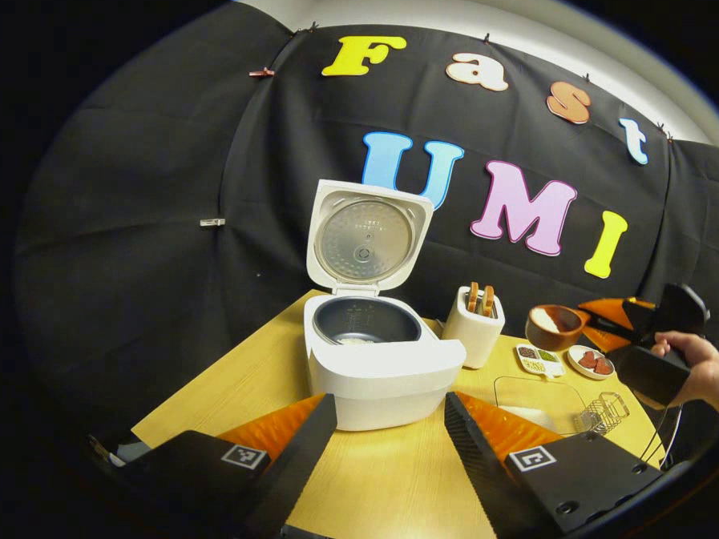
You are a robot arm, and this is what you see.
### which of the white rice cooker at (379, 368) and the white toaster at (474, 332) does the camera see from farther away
white toaster

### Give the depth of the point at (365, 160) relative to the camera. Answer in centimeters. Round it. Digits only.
77

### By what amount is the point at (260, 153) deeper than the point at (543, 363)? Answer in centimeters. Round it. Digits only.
25

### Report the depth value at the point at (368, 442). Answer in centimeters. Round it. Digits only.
32

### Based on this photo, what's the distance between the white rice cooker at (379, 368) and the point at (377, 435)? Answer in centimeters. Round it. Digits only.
18

